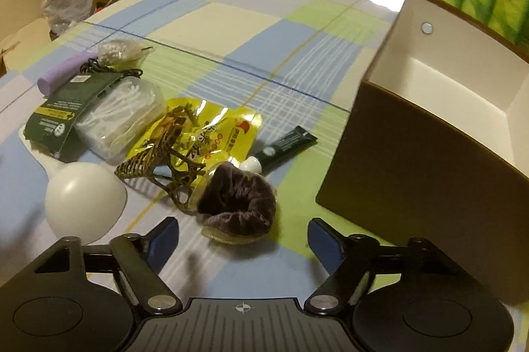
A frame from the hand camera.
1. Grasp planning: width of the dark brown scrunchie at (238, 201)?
Approx. 4.7 centimeters.
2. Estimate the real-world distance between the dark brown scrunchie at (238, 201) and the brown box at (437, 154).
Approx. 12.4 centimeters.
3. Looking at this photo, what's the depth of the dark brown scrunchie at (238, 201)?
Approx. 17.8 centimeters.
